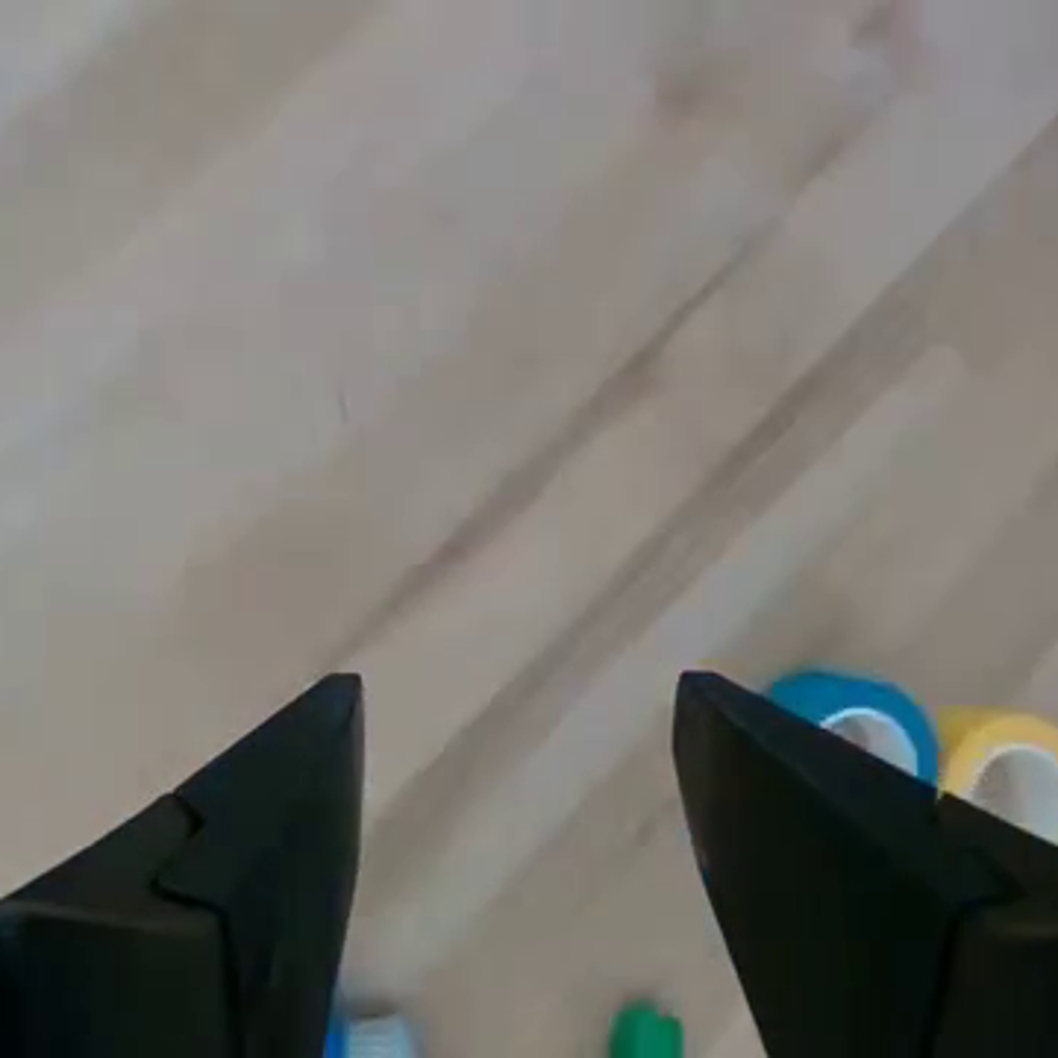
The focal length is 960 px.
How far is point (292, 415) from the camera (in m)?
0.30
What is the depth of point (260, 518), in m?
0.30
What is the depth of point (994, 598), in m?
0.35
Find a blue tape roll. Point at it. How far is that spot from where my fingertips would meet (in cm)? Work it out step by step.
Where the fingertips would meet: pixel (516, 705), depth ≈ 11.0 cm
Blue tape roll: pixel (847, 703), depth ≈ 31.0 cm
Ahead = object depth − fingertip depth = 31.0 − 11.0 = 20.0 cm
Right of the fingertips ≈ 12.7 cm
Down from the fingertips ≈ 3.5 cm
Distance = √(ahead² + right² + down²) = √(20.0² + 12.7² + 3.5²) = 23.9 cm
